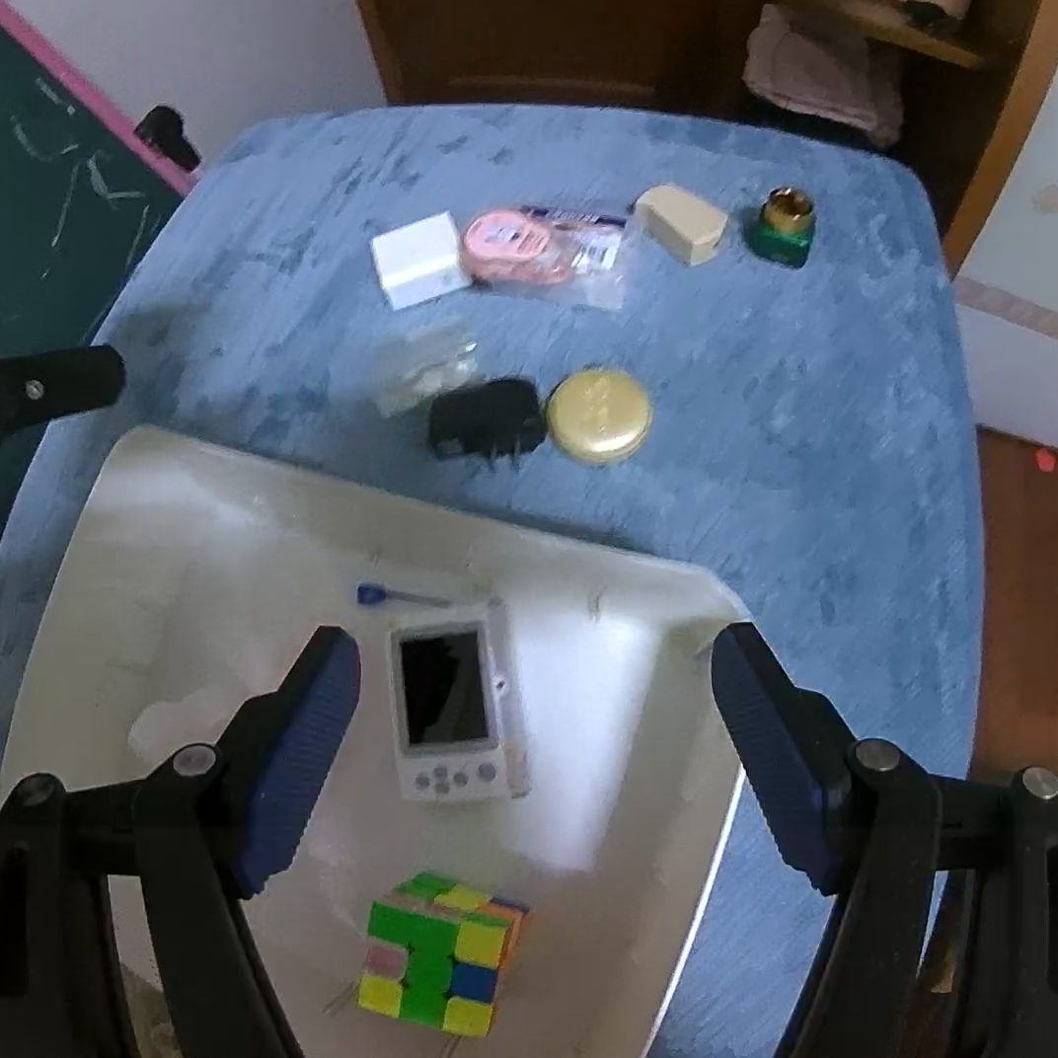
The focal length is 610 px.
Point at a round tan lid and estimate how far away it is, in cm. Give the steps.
Position in the image: (597, 415)
Edges: (564, 451), (635, 380)
Size in pixels = sqrt((635 - 564)^2 + (451 - 380)^2) = 100 px
True size ≈ 5.3 cm
Depth = focal length * true size / size in pixels = 610 * 5.3 / 100 = 32.3 cm
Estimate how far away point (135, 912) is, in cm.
19.2
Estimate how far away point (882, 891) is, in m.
0.05
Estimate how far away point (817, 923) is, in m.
0.20
